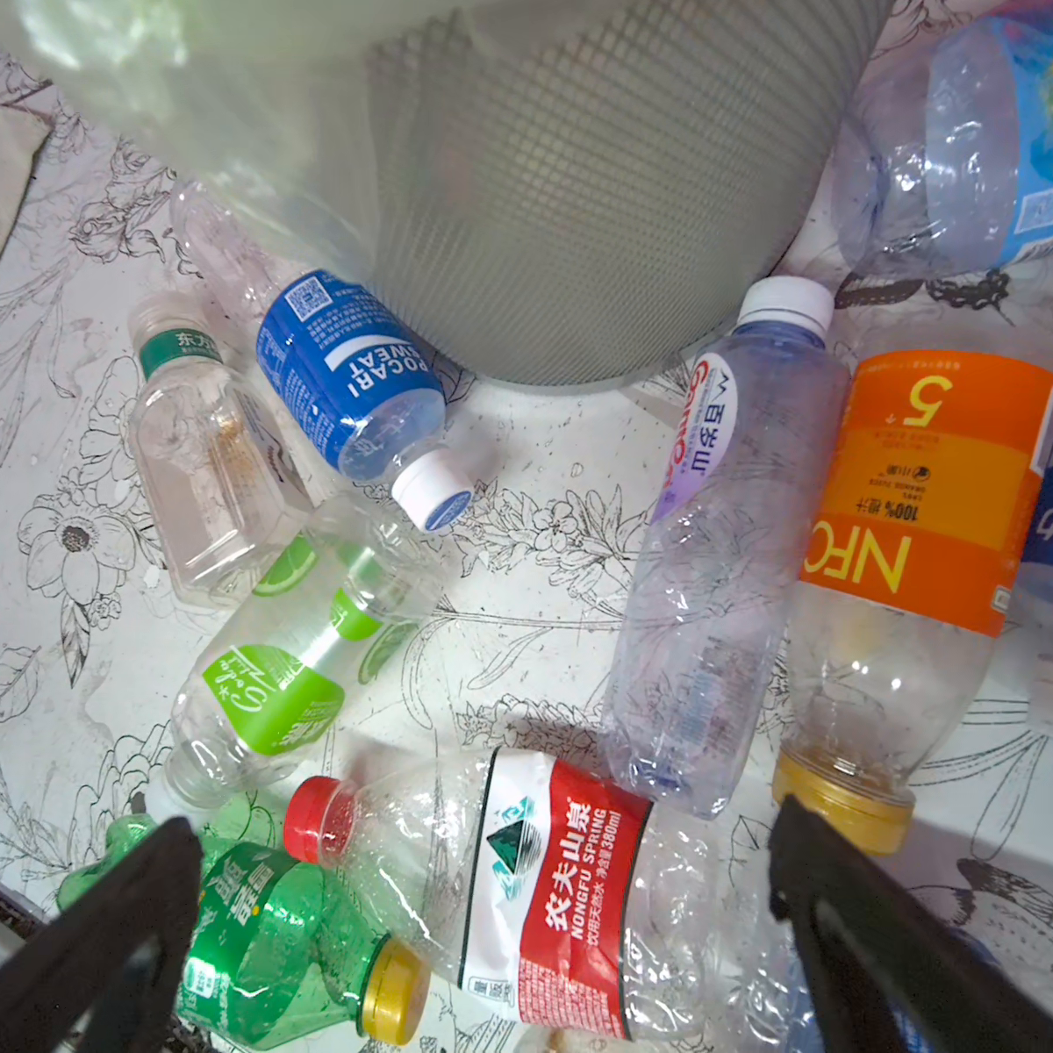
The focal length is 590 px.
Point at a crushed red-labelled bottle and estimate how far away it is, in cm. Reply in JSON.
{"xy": [527, 871], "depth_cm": 22.4}
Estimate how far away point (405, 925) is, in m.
0.23
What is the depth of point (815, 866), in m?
0.09
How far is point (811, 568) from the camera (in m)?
0.20
